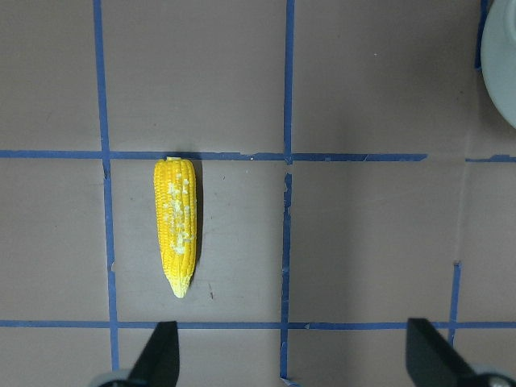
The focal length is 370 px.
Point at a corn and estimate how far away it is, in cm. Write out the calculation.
Location: (174, 173)
Opposite edges: (173, 157), (180, 298)
Size in the image = sqrt((180 - 173)^2 + (298 - 157)^2) = 141 px
Real size: about 18.6 cm
Distance from the camera = focal length * real size / size in the image = 370 * 18.6 / 141 = 48.8 cm
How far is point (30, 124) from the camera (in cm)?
48.1
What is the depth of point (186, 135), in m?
0.486
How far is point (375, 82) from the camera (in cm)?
47.9
